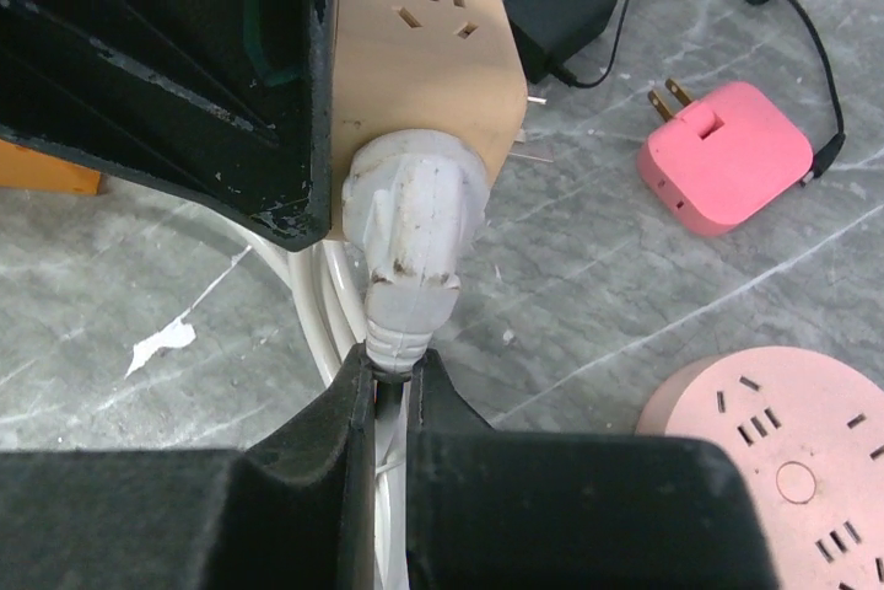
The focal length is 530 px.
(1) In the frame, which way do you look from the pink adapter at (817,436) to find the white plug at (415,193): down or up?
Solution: Up
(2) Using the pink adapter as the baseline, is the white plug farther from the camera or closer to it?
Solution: Closer
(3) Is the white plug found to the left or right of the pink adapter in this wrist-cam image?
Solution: Left
